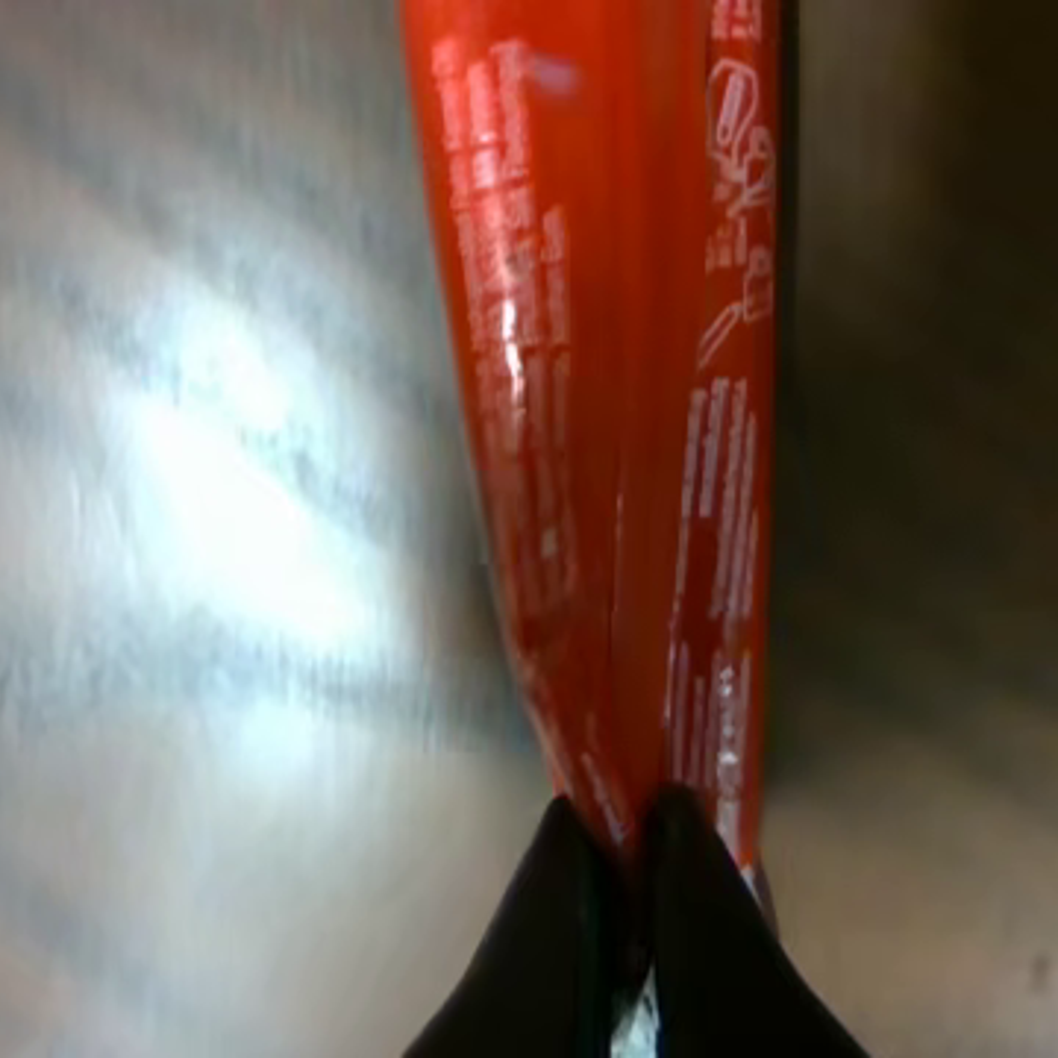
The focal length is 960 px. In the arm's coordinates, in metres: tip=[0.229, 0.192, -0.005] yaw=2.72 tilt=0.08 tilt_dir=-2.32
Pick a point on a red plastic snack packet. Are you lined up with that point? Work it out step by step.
Red plastic snack packet: pixel (595, 101)
Spot straight below the gripper: (599, 816)
Gap right in the picture ≈ -0.001 m
Gap up in the picture ≈ 0.070 m
Picture right, in the arm's axes = (cos(yaw), sin(yaw)) = (cos(2.72), sin(2.72)) = (-0.912, 0.409)
Picture up, in the arm's axes = (-sin(yaw), cos(yaw)) = (-0.409, -0.912)
Move = gap right × picture right + gap up × picture up = -0.001 × (-0.912, 0.409) + 0.070 × (-0.409, -0.912) = (-0.028, -0.064) m
Goal = tip + move = (0.229, 0.192) + (-0.028, -0.064) = (0.201, 0.128) m
Distance to move = √((-0.028)² + (-0.064)²) = 0.070 m
Lined up (within 0.02 m)? 0.070 ≥ 0.02, so no
